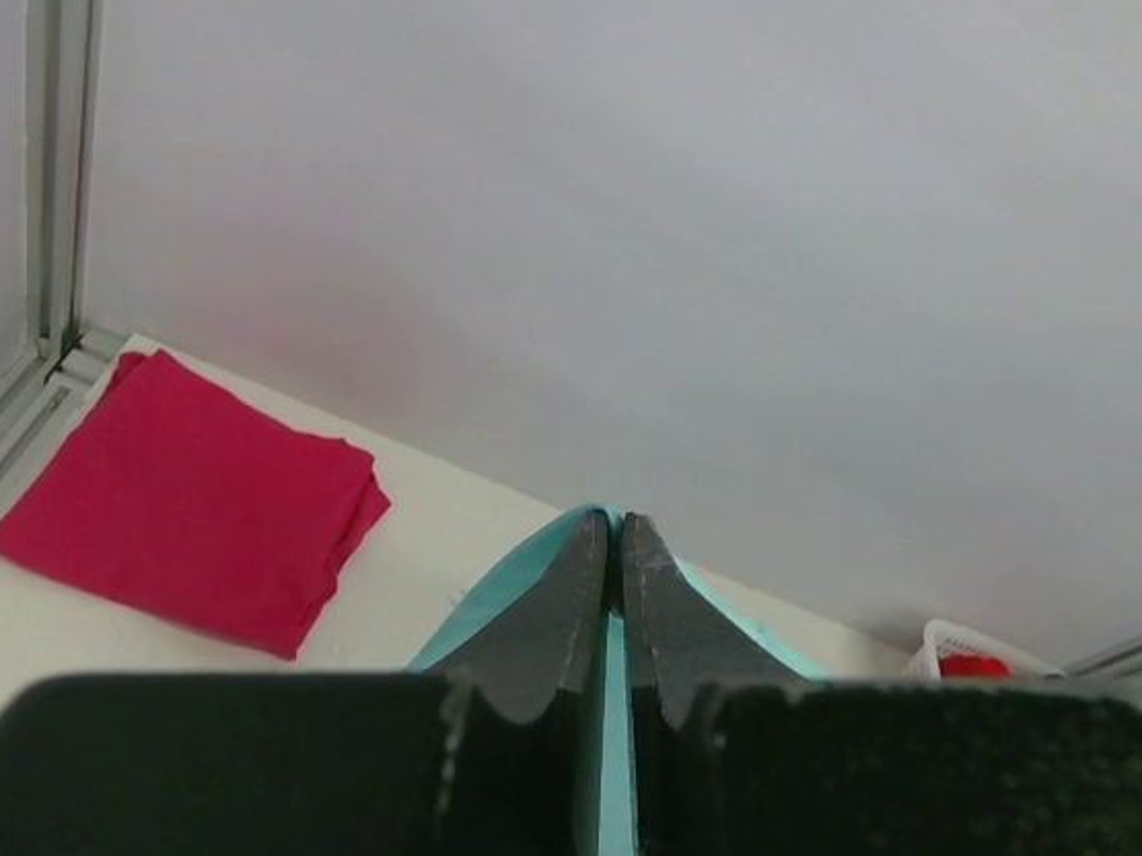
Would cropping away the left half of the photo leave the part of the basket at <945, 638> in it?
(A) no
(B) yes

(B) yes

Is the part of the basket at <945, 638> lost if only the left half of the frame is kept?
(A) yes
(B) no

(A) yes

